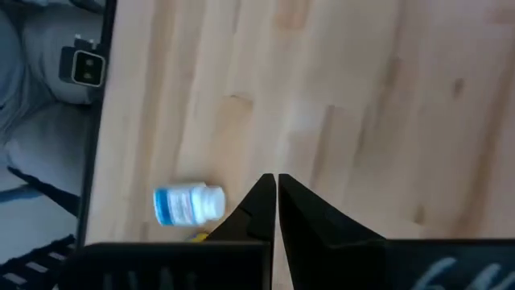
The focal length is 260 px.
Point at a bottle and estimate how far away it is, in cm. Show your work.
Position in the image: (188, 204)
Edges: (154, 204), (224, 204)
Size in pixels = 224 − 154 = 70 px
Physical size ≈ 8.8 cm
Distance = focal length × physical size ÷ size in pixels = 260 × 8.8 ÷ 70 = 32.7 cm
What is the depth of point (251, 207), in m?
0.076
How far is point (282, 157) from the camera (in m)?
0.329
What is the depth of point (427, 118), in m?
0.286
